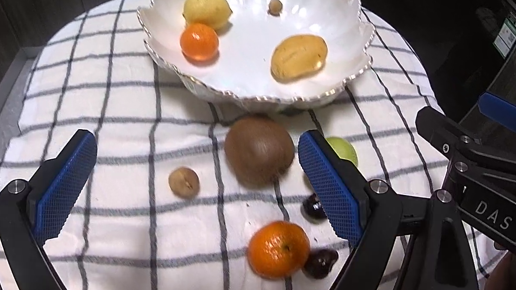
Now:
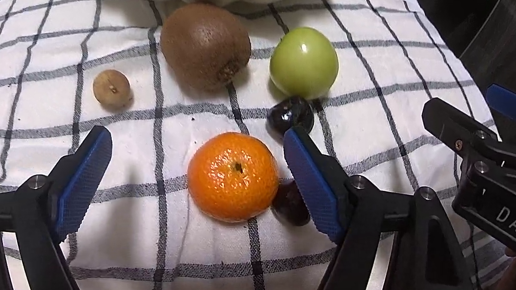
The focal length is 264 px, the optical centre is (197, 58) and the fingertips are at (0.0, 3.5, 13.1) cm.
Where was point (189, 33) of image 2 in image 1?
[252, 149]
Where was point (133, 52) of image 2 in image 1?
[199, 150]
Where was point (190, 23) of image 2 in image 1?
[252, 140]
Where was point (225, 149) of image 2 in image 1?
[277, 235]
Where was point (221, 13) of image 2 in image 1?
[274, 128]
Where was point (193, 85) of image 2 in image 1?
[249, 182]
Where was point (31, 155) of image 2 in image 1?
[113, 231]
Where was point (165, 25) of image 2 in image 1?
[228, 133]
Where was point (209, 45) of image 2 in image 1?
[267, 160]
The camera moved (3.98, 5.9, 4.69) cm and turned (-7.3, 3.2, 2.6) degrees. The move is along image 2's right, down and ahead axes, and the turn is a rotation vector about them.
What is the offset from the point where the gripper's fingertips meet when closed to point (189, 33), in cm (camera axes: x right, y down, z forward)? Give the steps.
Same point in image 1: (252, 149)
Lens distortion: too large to triangulate
Depth ~ 16.0 cm
Right of the camera = (x - centre x) * depth / focal length = (189 - 197) * 16.0 / 264 = -0.5 cm
Down from the camera = (y - centre y) * depth / focal length = (33 - 58) * 16.0 / 264 = -1.5 cm
Offset = (right, down, depth) - fingertips = (-0.5, -1.5, 16.0) - (0.0, 3.5, 13.1) = (-0.5, -5.0, 2.9) cm
Would closing now pinch that exact spot? no
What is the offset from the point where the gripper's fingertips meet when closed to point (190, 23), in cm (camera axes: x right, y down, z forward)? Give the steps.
Same point in image 1: (252, 140)
Lens distortion: small
Corrected for the turn = (252, 140) rotated by (7.3, -3.2, -2.6) degrees = (238, 102)
Shift in y = 102 - 23 = 79 px
Pixels from centre = 102 - 58 = 44 px
Depth = (focal length * move down - pixels from centre * move ahead) / shift = (264 * 5.9 - 44 * 4.69) / 79 = (1557.6 - 206.36) / 79 = 1351.24 / 79 = 17.1 cm
Right of the camera = (x - centre x) * depth / focal length = (190 - 197) * 17.1 / 264 = -0.5 cm
Down from the camera = (y - centre y) * depth / focal length = (23 - 58) * 17.1 / 264 = -2.3 cm
Offset = (right, down, depth) - fingertips = (-0.5, -2.3, 17.1) - (0.0, 3.5, 13.1) = (-0.5, -5.8, 4.0) cm
Would closing now pinch that exact spot? no
